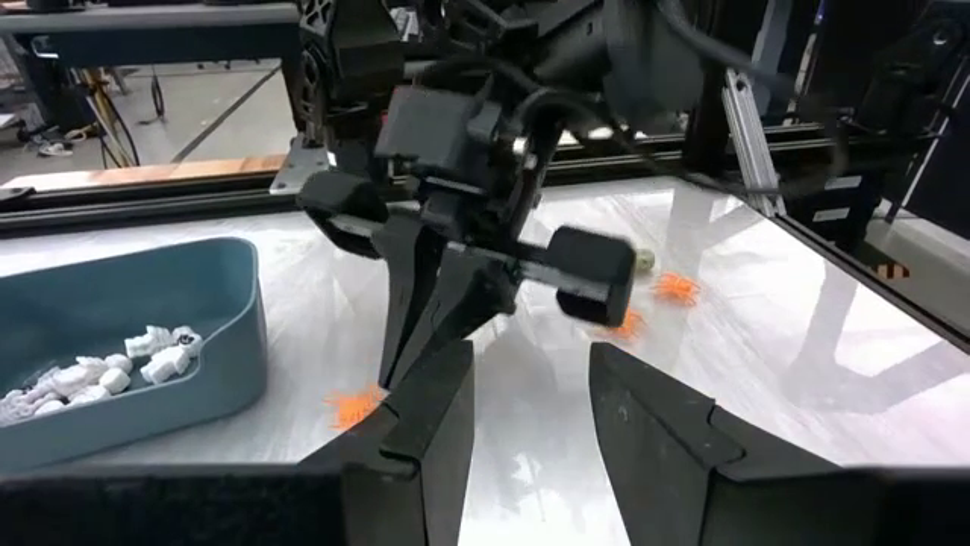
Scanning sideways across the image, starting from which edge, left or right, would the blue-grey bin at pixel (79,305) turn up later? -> right
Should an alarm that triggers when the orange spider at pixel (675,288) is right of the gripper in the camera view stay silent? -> no
